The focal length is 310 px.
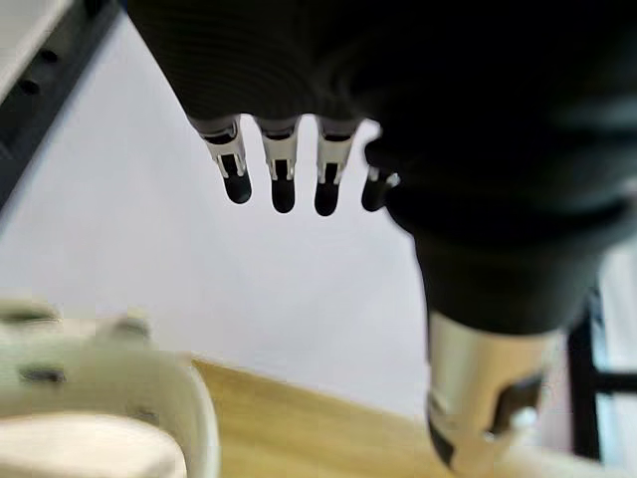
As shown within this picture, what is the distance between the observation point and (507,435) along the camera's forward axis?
0.106 meters

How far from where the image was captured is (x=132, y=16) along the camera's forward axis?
0.062 meters

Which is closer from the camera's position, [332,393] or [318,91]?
[318,91]

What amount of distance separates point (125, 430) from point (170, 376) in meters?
0.034

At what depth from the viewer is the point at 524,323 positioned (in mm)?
73

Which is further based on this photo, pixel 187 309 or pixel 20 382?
pixel 187 309

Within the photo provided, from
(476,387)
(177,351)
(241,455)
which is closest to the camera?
(476,387)

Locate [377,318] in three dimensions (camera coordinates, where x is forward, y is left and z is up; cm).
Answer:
(21.2, -3.7, -4.2)

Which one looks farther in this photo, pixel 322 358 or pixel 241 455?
pixel 322 358

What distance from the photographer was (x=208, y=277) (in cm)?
18.3

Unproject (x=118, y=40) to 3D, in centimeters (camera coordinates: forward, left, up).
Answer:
(21.0, 14.1, 14.9)

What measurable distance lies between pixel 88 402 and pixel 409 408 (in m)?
0.172

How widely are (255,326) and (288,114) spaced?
135 mm

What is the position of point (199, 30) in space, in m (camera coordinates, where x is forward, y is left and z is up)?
(0.056, 0.023, 0.042)

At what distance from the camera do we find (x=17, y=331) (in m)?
0.115

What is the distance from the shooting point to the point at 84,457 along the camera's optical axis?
7.7 cm

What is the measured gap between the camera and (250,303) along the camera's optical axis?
0.186 meters

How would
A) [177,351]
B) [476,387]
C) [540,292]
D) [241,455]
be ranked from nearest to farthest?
[540,292]
[476,387]
[241,455]
[177,351]

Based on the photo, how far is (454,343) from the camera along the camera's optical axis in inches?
3.32

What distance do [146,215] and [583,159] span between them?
0.198m

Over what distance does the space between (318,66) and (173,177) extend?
0.551 feet

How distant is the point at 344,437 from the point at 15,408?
126mm

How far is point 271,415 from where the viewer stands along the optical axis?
133mm
